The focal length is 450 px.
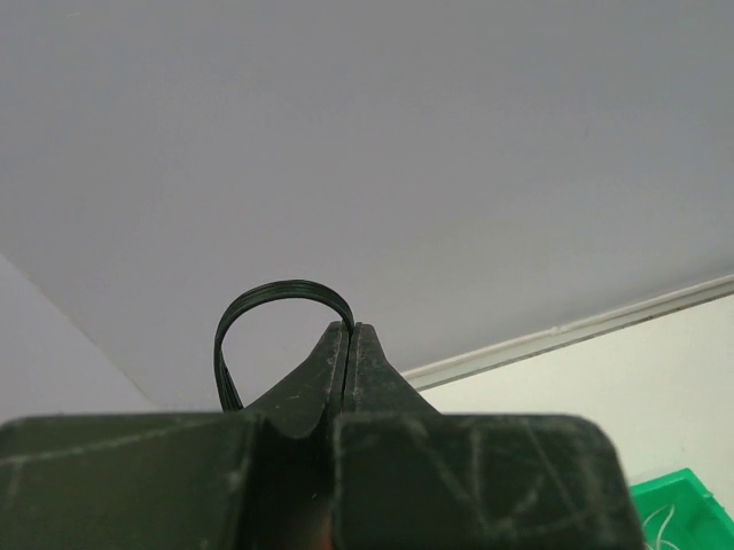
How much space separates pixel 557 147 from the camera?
520mm

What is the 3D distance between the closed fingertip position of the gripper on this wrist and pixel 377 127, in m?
0.359

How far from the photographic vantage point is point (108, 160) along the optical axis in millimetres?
429

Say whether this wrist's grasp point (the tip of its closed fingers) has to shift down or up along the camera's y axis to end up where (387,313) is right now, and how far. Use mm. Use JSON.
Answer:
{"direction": "down", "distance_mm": 29}

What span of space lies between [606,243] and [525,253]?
0.123m

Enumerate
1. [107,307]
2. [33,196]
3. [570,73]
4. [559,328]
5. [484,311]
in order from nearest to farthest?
1. [33,196]
2. [570,73]
3. [107,307]
4. [484,311]
5. [559,328]

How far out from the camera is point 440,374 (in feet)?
2.341

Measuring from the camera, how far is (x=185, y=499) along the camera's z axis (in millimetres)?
30

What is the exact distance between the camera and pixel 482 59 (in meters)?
0.439

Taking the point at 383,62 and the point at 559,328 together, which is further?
the point at 559,328

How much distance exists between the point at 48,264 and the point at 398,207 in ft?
1.290

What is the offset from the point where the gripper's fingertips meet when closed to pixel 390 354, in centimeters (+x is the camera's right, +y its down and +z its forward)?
(3.7, 9.7, 54.8)

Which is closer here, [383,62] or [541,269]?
[383,62]

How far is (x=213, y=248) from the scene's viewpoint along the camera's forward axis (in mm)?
515

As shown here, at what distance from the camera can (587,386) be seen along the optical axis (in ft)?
2.084

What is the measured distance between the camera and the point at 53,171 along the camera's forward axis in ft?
1.393

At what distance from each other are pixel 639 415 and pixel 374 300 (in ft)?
1.255

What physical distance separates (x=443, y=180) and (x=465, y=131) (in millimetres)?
60

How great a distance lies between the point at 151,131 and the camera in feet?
1.377

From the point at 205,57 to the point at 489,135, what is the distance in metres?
0.296

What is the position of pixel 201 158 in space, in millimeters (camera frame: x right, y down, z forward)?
(-169, -123, 446)

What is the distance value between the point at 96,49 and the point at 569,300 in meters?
0.669

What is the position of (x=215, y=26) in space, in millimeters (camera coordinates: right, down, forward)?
(-131, -215, 376)

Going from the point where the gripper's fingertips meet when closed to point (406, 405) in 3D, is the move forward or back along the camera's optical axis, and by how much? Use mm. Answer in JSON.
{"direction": "back", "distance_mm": 69}

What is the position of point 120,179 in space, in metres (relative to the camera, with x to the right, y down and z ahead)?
(-0.248, -0.102, 0.442)

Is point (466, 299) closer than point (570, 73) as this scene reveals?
No

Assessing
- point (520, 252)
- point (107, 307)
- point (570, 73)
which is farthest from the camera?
point (520, 252)
